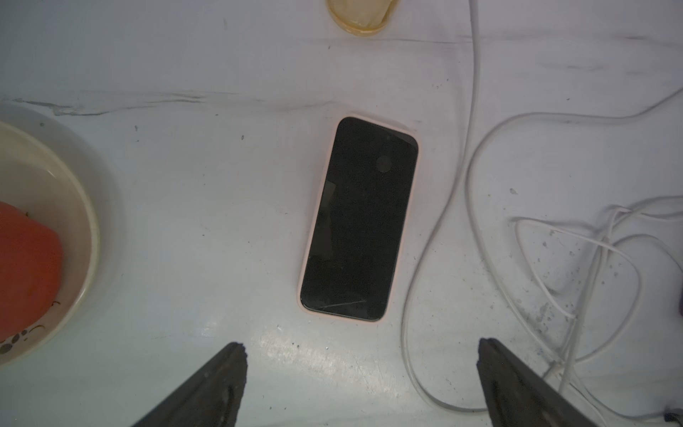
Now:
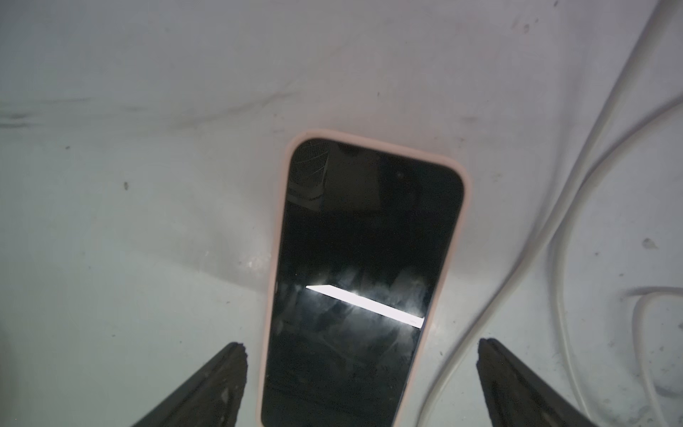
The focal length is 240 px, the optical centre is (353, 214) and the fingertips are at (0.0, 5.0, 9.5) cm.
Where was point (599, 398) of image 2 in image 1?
[514, 298]
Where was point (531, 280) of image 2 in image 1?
[458, 209]
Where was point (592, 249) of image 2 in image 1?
[486, 192]
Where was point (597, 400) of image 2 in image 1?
[513, 300]
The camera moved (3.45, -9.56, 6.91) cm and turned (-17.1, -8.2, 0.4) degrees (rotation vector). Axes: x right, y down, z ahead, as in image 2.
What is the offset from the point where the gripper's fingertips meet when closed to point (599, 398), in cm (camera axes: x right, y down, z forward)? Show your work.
In image 1: (514, 298)
Lens distortion: small
With the camera's turn undone = (514, 298) rotated by (17.1, 8.2, -0.4) degrees = (558, 227)
Parallax in y = 227 - 398 = -171 px
Pixels from centre = 227 - 214 = 13 px
Depth = (focal length × move down - pixels from centre × move ahead) / parallax = (240 × (-9.56) - 13 × 6.91) / (-171) = (-2294.4 - 89.83) / (-171) = -2384.23 / (-171) = 13.9 cm
Right of the camera ≈ 14.3 cm
Down from the camera ≈ 10.1 cm
From the fingertips = (right, down, depth) - fingertips = (14.3, 10.1, 13.9) - (0.0, 5.0, 9.5) = (14.3, 5.1, 4.4) cm
Would the fingertips close on that exact spot? no
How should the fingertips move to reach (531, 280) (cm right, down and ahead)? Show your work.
In image 1: (458, 209)
Lens distortion: small
With the camera's turn undone = (458, 209) rotated by (17.1, 8.2, -0.4) degrees = (509, 130)
Parallax in y = 130 - 280 = -150 px
Pixels from centre = 130 - 214 = -84 px
Depth = (focal length × move down - pixels from centre × move ahead) / parallax = (240 × (-9.56) - (-84) × 6.91) / (-150) = (-2294.4 - (-580.44)) / (-150) = -1713.96 / (-150) = 11.4 cm
Right of the camera = (x - centre x) × depth / focal length = (531 - 353) × 11.4 / 240 = 8.5 cm
Down from the camera = (y - centre y) × depth / focal length = (280 - 214) × 11.4 / 240 = 3.1 cm
From the fingertips = (right, down, depth) - fingertips = (8.5, 3.1, 11.4) - (0.0, 5.0, 9.5) = (8.5, -1.9, 1.9) cm
Would the fingertips close on that exact spot? no
